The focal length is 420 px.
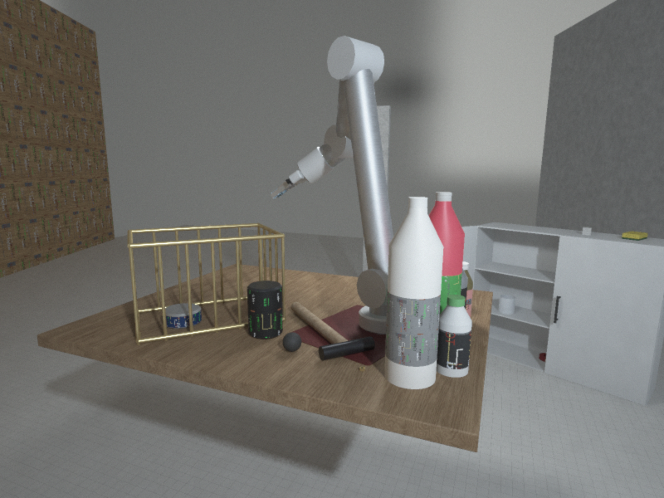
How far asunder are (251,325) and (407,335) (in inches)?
14.14

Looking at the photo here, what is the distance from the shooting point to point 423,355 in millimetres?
686

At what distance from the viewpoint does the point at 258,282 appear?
0.92 metres

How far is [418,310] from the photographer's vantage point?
2.197ft

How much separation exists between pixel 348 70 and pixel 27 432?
167.2 centimetres

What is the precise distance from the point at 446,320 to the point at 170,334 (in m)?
0.56

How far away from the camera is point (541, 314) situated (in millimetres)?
2141

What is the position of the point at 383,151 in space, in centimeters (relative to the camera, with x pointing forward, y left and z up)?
(242.7, -29.8, 56.0)

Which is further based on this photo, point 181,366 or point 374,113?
point 374,113

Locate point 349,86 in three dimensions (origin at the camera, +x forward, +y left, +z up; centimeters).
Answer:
(90.8, -3.8, 34.9)

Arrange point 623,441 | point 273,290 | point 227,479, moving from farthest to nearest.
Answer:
point 623,441
point 227,479
point 273,290

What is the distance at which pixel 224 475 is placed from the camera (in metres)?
1.33

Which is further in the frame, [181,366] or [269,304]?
[269,304]

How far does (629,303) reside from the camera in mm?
1725

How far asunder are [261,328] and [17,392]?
157.3 cm

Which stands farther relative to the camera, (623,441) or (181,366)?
(623,441)

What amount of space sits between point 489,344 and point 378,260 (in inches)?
65.38

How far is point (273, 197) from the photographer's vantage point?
1.19 meters

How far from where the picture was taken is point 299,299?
1.16 meters

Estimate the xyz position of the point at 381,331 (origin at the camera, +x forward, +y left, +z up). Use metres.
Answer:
(0.913, -0.107, -0.178)

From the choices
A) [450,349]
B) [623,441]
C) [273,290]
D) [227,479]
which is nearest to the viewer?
[450,349]

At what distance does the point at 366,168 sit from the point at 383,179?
45 millimetres

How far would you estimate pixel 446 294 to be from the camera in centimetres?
81.4
